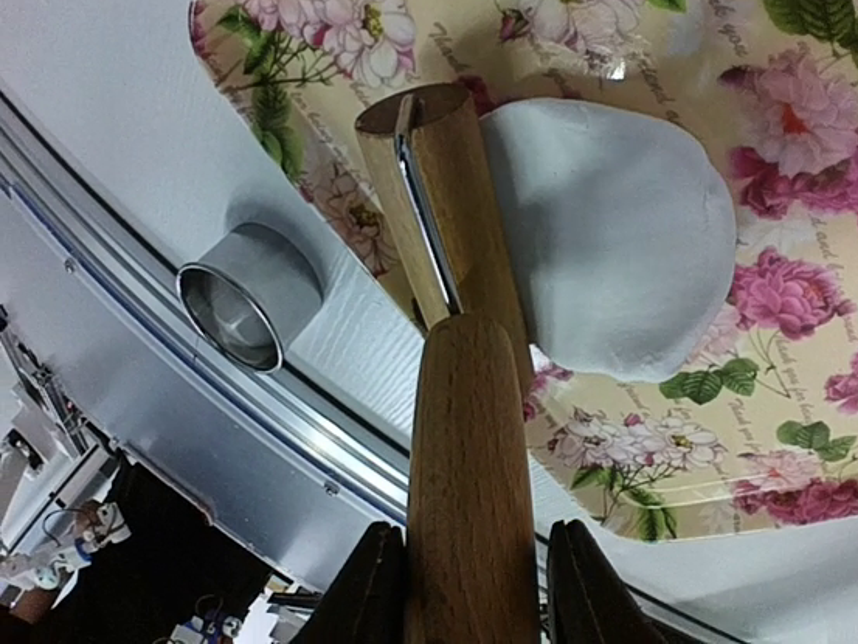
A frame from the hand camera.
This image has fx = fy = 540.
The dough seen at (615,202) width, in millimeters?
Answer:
60
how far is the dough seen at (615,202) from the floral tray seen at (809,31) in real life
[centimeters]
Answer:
6.5
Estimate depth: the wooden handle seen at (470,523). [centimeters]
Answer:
8.7
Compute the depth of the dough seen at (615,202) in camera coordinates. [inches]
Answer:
5.1
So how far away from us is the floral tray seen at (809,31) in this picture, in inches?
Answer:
4.0
